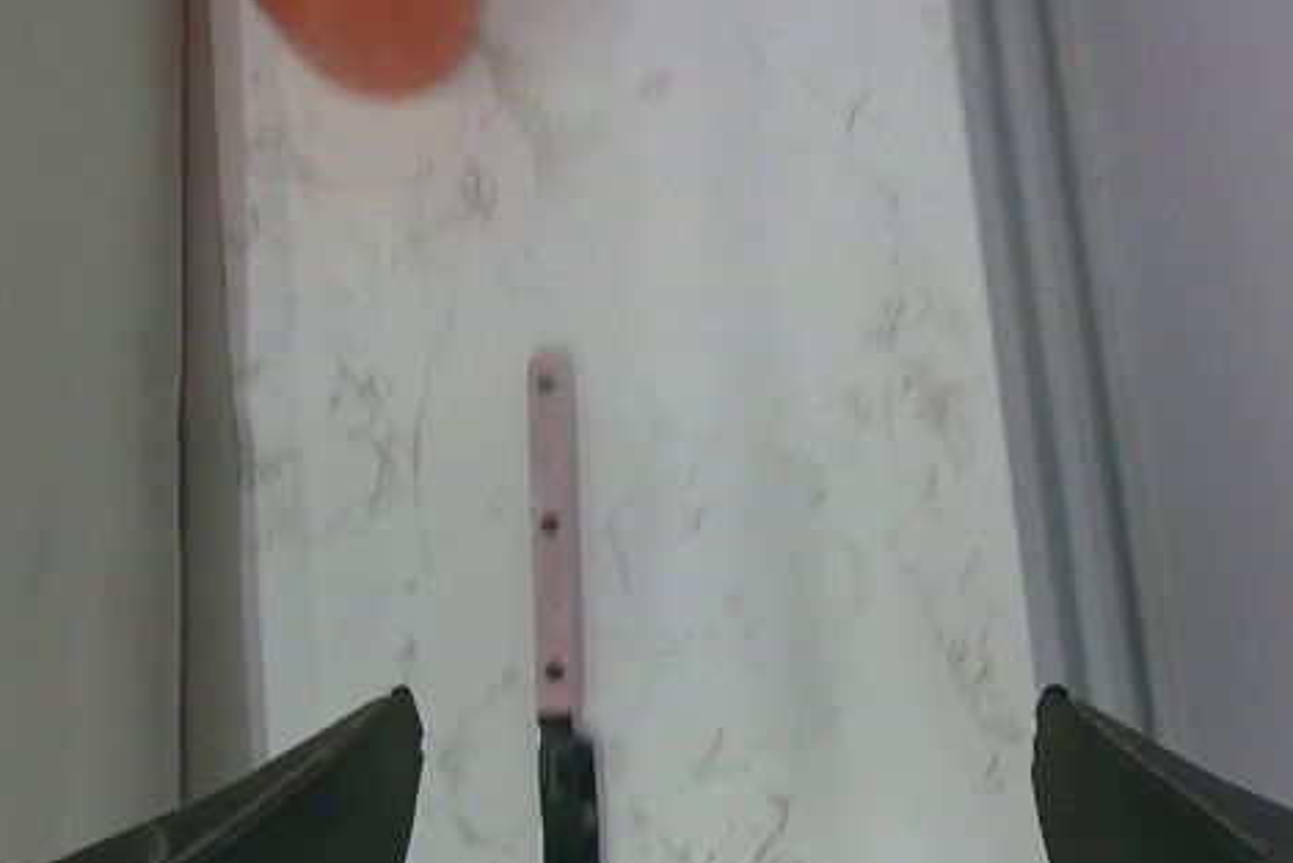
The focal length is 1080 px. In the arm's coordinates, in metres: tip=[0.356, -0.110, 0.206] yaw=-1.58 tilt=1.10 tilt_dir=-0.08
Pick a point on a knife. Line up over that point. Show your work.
Knife: at (563, 751)
Spot straight below the gripper: (645, 784)
Offset right in the image ≈ -0.025 m
Offset up in the image ≈ 0.010 m
Image right, in the arm's axes = (cos(yaw), sin(yaw)) = (cos(-1.58), sin(-1.58)) = (-0.009, -1.000)
Image up, in the arm's axes = (-sin(yaw), cos(yaw)) = (1.000, -0.009)
Move = offset right * image right + offset up * image up = -0.025 * (-0.009, -1.000) + 0.010 * (1.000, -0.009) = (0.010, 0.025) m
Target = tip + move = (0.356, -0.110) + (0.010, 0.025) = (0.366, -0.085) m
Distance to move = sqrt(0.010^2 + 0.025^2) = 0.027 m
Already lined up (within 0.02 m)? 0.027 >= 0.02, so no
